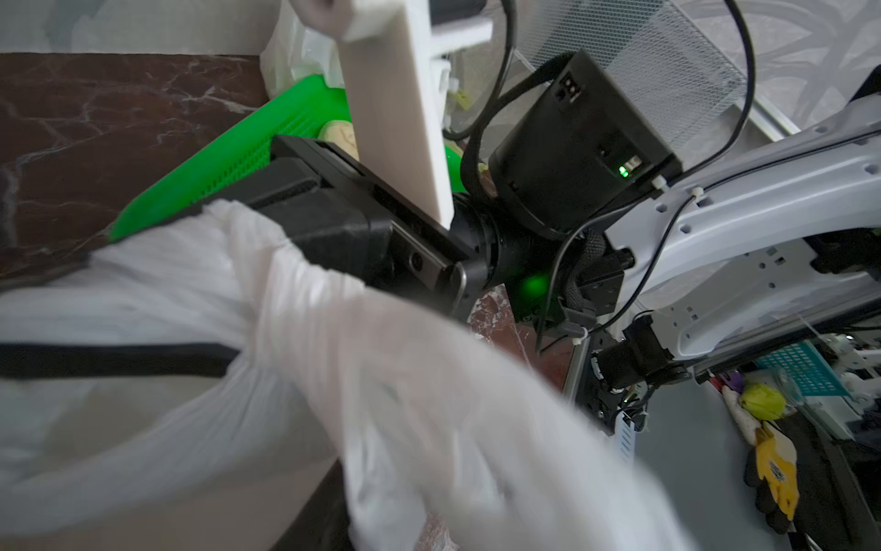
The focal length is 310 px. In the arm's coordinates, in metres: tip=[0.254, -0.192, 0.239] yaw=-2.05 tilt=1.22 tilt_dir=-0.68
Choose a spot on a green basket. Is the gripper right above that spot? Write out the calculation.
Green basket: pixel (313, 104)
Going straight down, the gripper lands at: (304, 513)
Gap right in the image: about -0.108 m (measured parallel to the ground, though from here the point appears right of the landing spot)
Gap up in the image: about 0.386 m
Image right, in the arm's axes = (cos(yaw), sin(yaw)) = (cos(-2.05), sin(-2.05)) = (-0.461, -0.887)
Image up, in the arm's axes = (-sin(yaw), cos(yaw)) = (0.887, -0.461)
Move = gap right * image right + gap up * image up = -0.108 * (-0.461, -0.887) + 0.386 * (0.887, -0.461) = (0.392, -0.082) m
New position = tip + move = (0.254, -0.192) + (0.392, -0.082) = (0.646, -0.274) m
Length of the move = sqrt(0.392^2 + (-0.082)^2) = 0.400 m
Lined up (within 0.02 m)? 0.400 >= 0.02, so no
